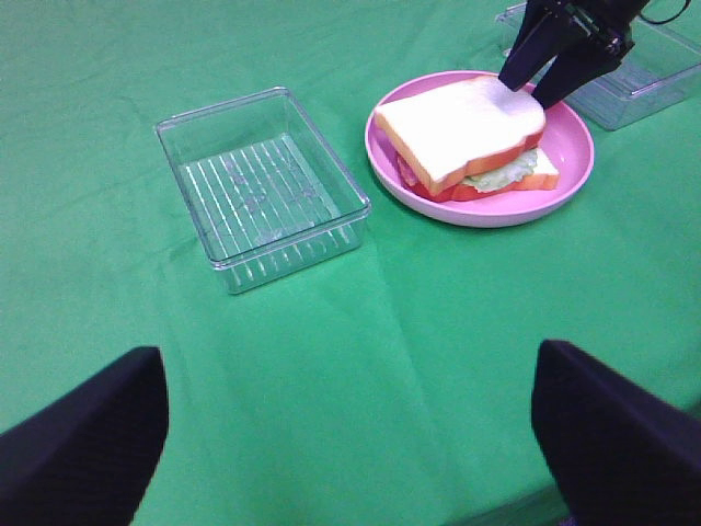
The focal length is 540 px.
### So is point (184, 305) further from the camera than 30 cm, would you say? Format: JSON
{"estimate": true}

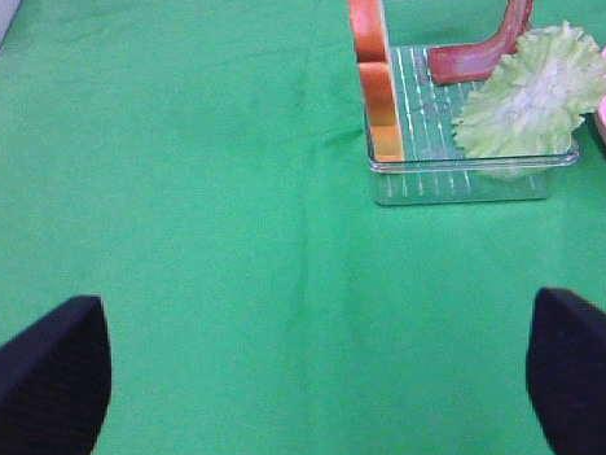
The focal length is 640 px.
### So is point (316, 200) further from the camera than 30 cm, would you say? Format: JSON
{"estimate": true}

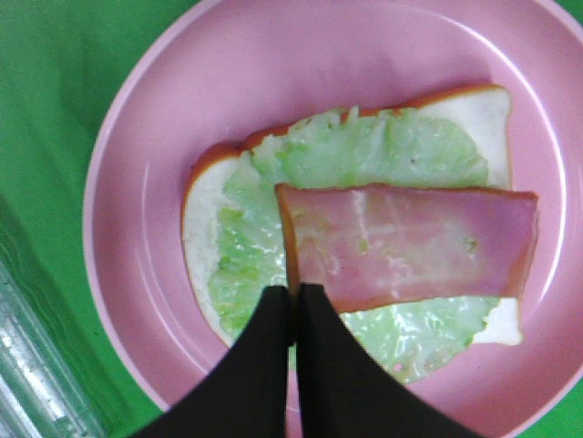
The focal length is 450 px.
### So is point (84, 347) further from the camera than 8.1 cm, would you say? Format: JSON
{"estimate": true}

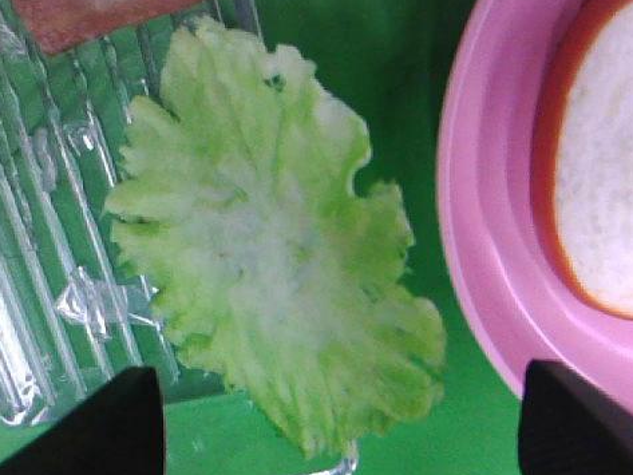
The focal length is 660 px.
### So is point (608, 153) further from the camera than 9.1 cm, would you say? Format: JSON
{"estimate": true}

